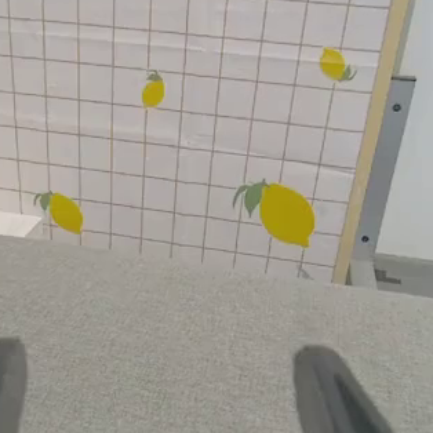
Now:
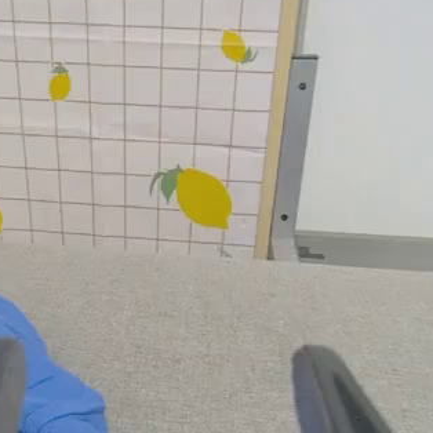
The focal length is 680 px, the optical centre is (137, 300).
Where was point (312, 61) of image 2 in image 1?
[409, 83]
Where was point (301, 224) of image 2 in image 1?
[381, 247]
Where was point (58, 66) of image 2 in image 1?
[153, 74]
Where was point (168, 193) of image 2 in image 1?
[251, 207]
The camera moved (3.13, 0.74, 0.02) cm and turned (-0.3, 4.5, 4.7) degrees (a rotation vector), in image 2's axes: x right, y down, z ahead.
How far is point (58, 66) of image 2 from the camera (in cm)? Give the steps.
Match in image 1: (153, 74)
Lens distortion: small
Without the rotation = (153, 74) rotated by (0.3, -4.5, -4.7) degrees = (81, 71)
Shift in x = 81 - 58 = 23 px
Pixels from centre = 81 - 137 = -56 px
Depth = (focal length * move right - pixels from centre * move ahead) / shift = (680 * 3.13 - (-56) * 0.02) / 23 = (2128.4 - (-1.12)) / 23 = 2129.52 / 23 = 92.6 cm
